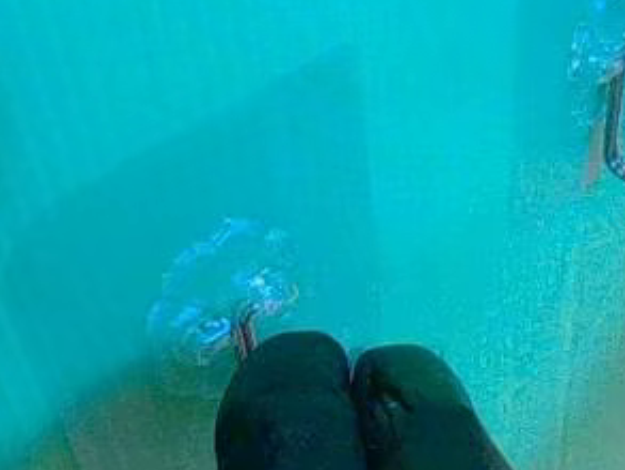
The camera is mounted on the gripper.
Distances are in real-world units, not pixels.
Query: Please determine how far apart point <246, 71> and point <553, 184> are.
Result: approx 7.5 centimeters
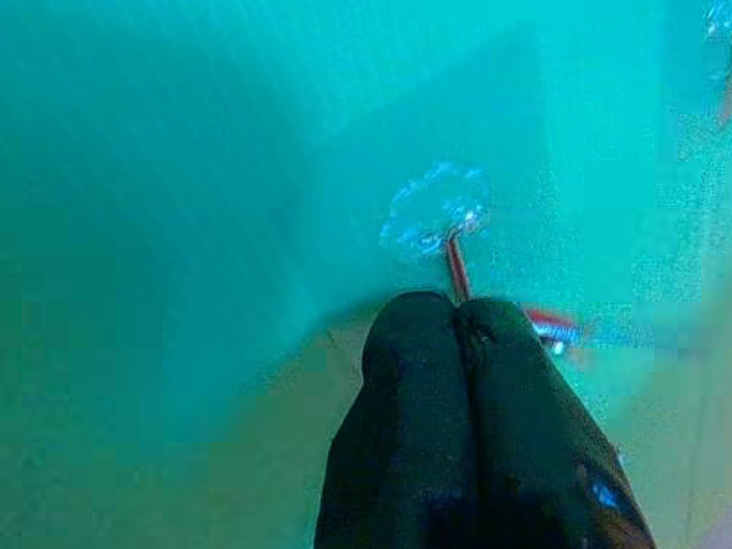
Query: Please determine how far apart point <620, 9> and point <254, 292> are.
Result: approx 7.7 centimeters
